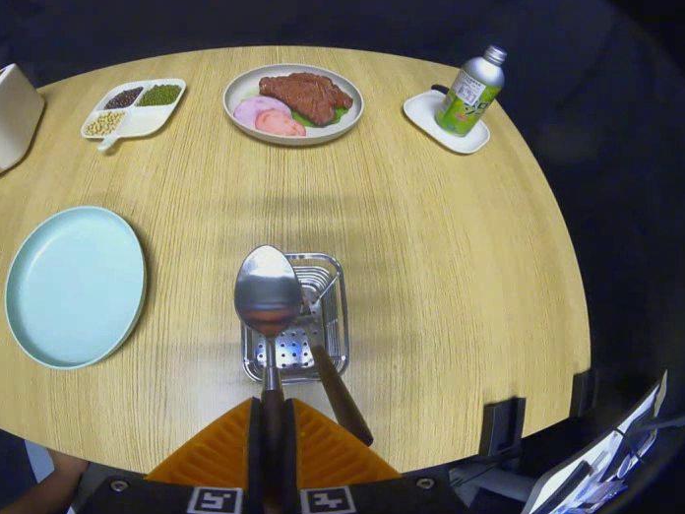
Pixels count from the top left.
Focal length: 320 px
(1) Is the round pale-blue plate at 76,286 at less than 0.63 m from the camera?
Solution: Yes.
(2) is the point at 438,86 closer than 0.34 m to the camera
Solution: No.
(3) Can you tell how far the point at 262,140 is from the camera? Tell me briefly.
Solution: It's about 0.399 m away.
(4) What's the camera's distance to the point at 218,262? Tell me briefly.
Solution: It's about 0.321 m away.
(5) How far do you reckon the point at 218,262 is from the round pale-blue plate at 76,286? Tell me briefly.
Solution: They're about 0.177 m apart.
